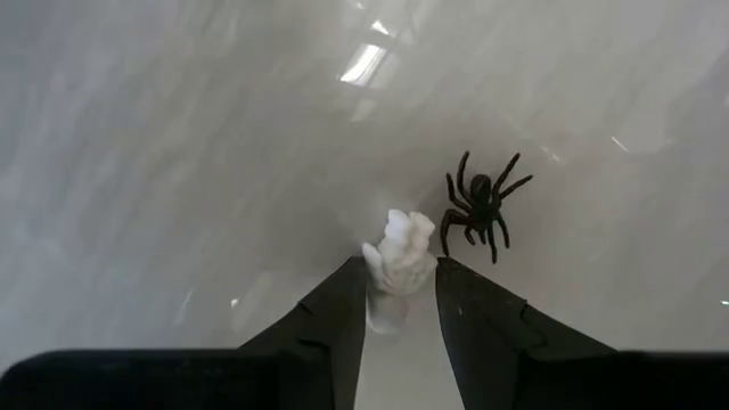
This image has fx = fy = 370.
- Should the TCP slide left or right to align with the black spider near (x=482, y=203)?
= right
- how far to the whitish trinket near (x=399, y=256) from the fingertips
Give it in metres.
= 0.012
